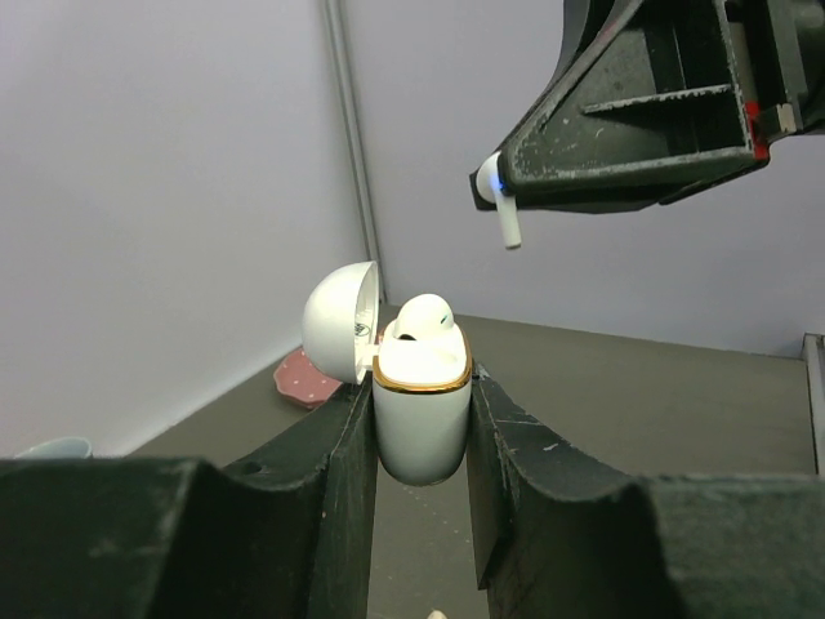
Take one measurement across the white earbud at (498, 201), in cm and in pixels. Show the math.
True size ≈ 2.9 cm
Edge pixels: (485, 162), (513, 247)
Size in pixels = sqrt((513 - 485)^2 + (247 - 162)^2) = 89 px
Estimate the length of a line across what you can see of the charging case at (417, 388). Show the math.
True size ≈ 5.2 cm
Edge pixels: (336, 271), (463, 454)
Size in pixels = sqrt((463 - 336)^2 + (454 - 271)^2) = 223 px
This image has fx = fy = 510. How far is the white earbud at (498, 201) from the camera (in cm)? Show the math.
Distance = focal length * true size / size in pixels = 510 * 2.9 / 89 = 16.6 cm
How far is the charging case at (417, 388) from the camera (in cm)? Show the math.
Distance = focal length * true size / size in pixels = 510 * 5.2 / 223 = 11.9 cm
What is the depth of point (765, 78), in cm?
16.5
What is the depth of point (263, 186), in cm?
79.8
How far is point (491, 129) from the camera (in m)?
0.801
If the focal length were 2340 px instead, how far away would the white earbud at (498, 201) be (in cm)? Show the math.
Distance = focal length * true size / size in pixels = 2340 * 2.9 / 89 = 76.2 cm
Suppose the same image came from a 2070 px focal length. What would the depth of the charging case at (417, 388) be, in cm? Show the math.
Distance = focal length * true size / size in pixels = 2070 * 5.2 / 223 = 48.3 cm
